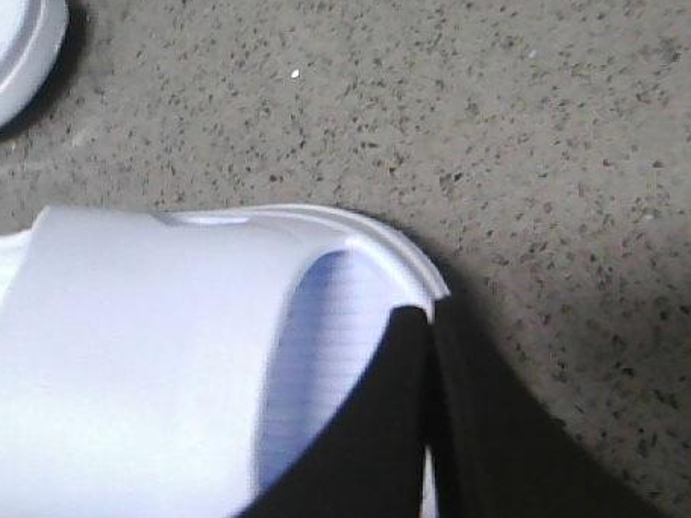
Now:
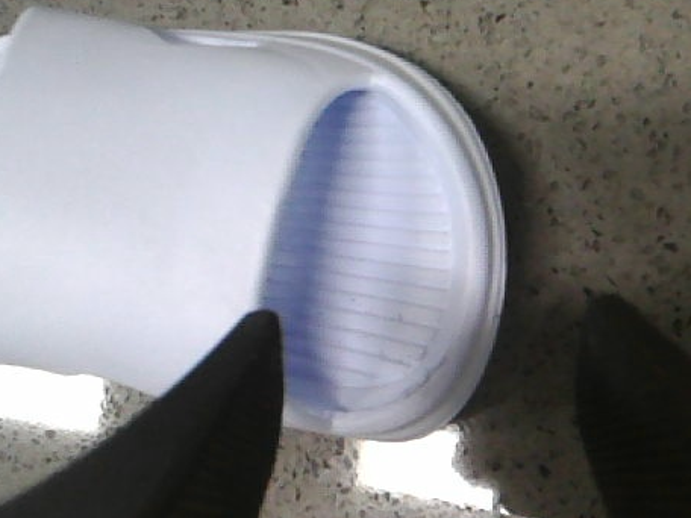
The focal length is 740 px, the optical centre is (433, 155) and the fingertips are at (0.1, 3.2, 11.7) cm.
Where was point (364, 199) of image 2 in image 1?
[348, 350]
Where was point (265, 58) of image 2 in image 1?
[253, 231]
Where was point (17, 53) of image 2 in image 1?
[36, 247]
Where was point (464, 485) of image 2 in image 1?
out of view
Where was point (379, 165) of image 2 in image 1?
[360, 318]
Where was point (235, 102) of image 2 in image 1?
[228, 273]
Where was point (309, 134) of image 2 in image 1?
[294, 295]
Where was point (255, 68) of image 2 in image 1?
[244, 242]
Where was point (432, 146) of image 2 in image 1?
[404, 296]
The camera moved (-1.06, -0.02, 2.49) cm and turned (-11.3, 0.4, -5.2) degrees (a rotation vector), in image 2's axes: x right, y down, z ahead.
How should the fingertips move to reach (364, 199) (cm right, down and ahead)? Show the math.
Same point in image 1: (348, 350)
Lens distortion: small
With the camera's turn undone = (348, 350) rotated by (11.3, -0.4, 5.2) degrees = (335, 192)
Parallax in x = 335 − 364 = -29 px
Pixels from centre = 335 − 433 = -98 px
Depth = (focal length × move right − pixels from centre × move ahead) ÷ parallax = (740 × (-1.06) − (-98) × 2.49) ÷ (-29) = (-784.4 − (-244.02)) ÷ (-29) = -540.38 ÷ (-29) = 18.6 cm
Right of the camera = (x − centre x) × depth ÷ focal length = (364 − 433) × 18.6 ÷ 740 = -1.7 cm
Down from the camera = (y − centre y) × depth ÷ focal length = (199 − 155) × 18.6 ÷ 740 = 1.1 cm
Offset = (right, down, depth) − fingertips = (-1.7, 1.1, 18.6) − (0.1, 3.2, 11.7) = (-1.8, -2.1, 6.9) cm
If I closed now, would that point be between the fingertips? no
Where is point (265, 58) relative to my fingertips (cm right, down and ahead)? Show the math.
Same point in image 1: (253, 231)
Lens distortion: small
With the camera's turn undone = (253, 231) rotated by (11.3, -0.4, 5.2) degrees = (248, 68)
Parallax in x = 248 − 265 = -17 px
Pixels from centre = 248 − 433 = -185 px
Depth = (focal length × move right − pixels from centre × move ahead) ÷ parallax = (740 × (-1.06) − (-185) × 2.49) ÷ (-17) = (-784.4 − (-460.65)) ÷ (-17) = -323.75 ÷ (-17) = 19.0 cm
Right of the camera = (x − centre x) × depth ÷ focal length = (265 − 433) × 19.0 ÷ 740 = -4.3 cm
Down from the camera = (y − centre y) × depth ÷ focal length = (58 − 155) × 19.0 ÷ 740 = -2.5 cm
Offset = (right, down, depth) − fingertips = (-4.3, -2.5, 19.0) − (0.1, 3.2, 11.7) = (-4.4, -5.7, 7.3) cm
If I closed now, would that point be between the fingertips? no
